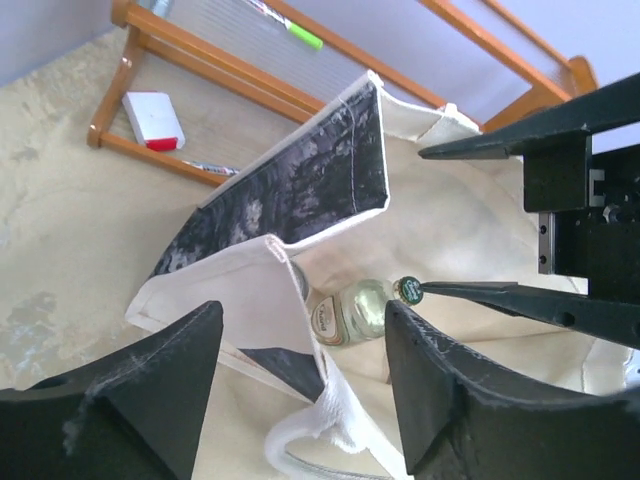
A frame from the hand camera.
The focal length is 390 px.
Question: From the fingertips, how far forward (along the gripper axis) is the canvas bag at (383, 224)? Use cm. Use a full sentence.
Answer: Projected onto the approach axis, the distance from the fingertips to the canvas bag at (383, 224) comes to 20.5 cm.

Question: What is the separation between the fingertips and the beverage at (350, 317)? Use cm. Use a full sentence.
Answer: The beverage at (350, 317) is located 26.8 cm from the end effector's fingertips.

Question: How far must the arm move sideways so the gripper is aligned with the canvas bag at (383, 224)? Use cm. Use a full sentence.
Answer: The left/right displacement of the canvas bag at (383, 224) relative to the tool tip is 7.0 cm right.

